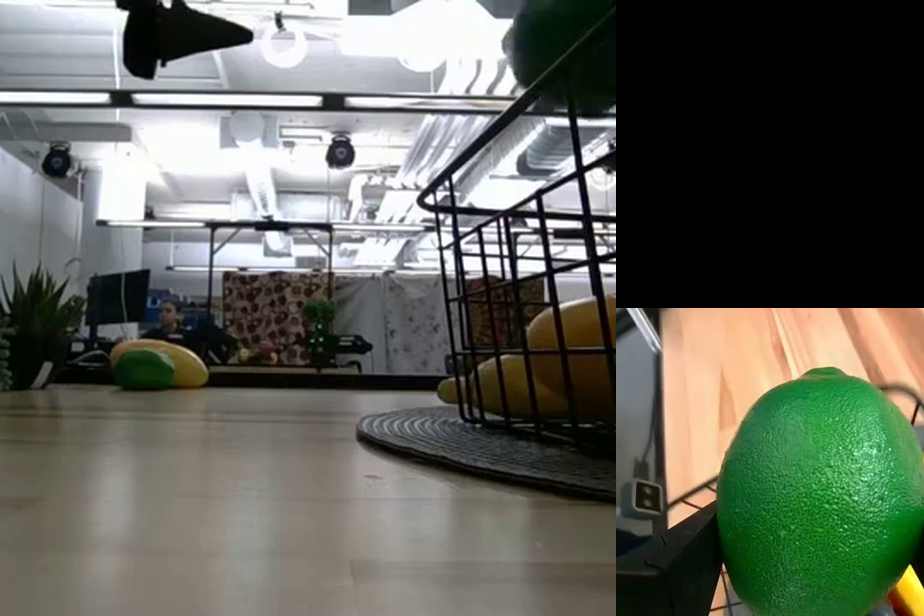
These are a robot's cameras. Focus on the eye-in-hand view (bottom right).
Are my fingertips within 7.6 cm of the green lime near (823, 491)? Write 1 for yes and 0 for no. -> 1
